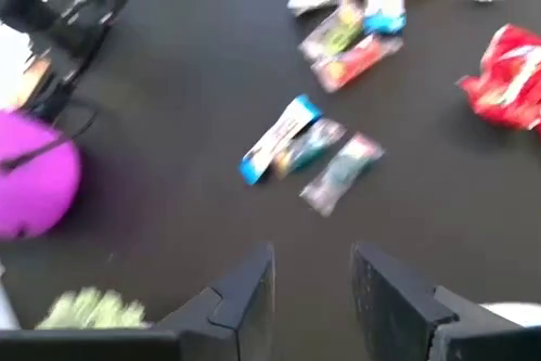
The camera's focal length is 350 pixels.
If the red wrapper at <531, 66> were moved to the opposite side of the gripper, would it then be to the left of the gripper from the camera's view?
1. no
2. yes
2
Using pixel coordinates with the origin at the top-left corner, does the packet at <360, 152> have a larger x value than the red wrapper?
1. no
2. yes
1
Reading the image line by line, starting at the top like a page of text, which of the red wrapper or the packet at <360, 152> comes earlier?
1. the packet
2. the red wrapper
2
